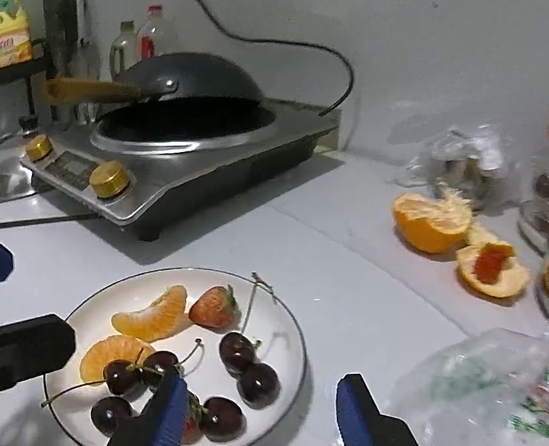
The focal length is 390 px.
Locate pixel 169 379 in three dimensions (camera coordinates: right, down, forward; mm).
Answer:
(-32, 47, 110)

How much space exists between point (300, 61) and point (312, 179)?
26.7cm

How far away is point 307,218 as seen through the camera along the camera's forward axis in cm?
49.2

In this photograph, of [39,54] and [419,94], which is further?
[39,54]

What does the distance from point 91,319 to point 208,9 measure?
28.53 inches

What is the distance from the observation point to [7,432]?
202mm

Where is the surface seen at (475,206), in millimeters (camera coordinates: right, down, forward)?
(302, -34, 542)

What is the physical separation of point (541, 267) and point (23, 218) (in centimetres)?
66.7

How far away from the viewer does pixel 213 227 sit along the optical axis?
0.461 meters

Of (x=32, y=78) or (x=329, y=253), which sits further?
(x=32, y=78)

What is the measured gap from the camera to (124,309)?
11.94 inches

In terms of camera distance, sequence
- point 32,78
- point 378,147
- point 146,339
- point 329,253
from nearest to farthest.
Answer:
point 146,339 → point 329,253 → point 378,147 → point 32,78

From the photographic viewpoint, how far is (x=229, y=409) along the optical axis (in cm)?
21.6

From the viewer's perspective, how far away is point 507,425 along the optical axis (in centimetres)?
22.1

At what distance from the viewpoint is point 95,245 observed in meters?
0.420

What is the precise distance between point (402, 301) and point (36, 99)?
126.6 centimetres

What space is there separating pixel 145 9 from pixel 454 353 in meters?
0.977

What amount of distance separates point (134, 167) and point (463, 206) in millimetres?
374

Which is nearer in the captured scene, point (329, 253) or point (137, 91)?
point (329, 253)

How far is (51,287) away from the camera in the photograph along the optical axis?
353mm

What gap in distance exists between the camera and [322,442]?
8.87 inches

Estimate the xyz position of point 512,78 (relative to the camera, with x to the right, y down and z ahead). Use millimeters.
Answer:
(374, -242, 513)

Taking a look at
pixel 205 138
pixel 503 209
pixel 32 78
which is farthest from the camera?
pixel 32 78
